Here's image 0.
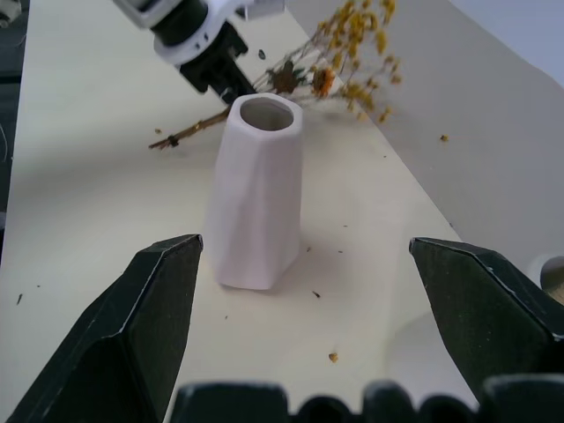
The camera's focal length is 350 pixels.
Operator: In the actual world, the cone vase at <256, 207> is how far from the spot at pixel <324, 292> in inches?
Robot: About 4.6 inches, straight-line.
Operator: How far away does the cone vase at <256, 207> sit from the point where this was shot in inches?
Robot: 8.4 inches from the camera.
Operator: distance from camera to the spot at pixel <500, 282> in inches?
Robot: Depth: 2.7 inches.
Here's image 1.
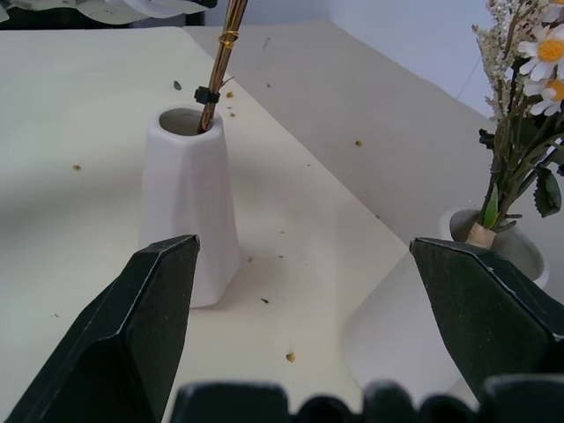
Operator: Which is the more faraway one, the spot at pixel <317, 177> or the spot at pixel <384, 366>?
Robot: The spot at pixel <317, 177> is the farther one.
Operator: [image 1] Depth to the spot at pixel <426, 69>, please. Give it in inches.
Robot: Estimated at 26.4 inches.
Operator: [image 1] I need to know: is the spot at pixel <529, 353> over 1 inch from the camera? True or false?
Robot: true
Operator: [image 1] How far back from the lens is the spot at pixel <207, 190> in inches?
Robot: 8.2 inches, roughly.
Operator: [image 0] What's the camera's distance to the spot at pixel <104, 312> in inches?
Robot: Approximately 2.4 inches.
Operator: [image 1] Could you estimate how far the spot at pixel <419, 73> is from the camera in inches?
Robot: Depth: 27.0 inches.
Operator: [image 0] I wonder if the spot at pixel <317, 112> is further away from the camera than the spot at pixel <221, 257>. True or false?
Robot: true
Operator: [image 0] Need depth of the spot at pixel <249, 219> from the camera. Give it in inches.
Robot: Maybe 8.7 inches.
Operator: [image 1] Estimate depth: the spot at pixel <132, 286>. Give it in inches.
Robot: Its depth is about 2.6 inches.
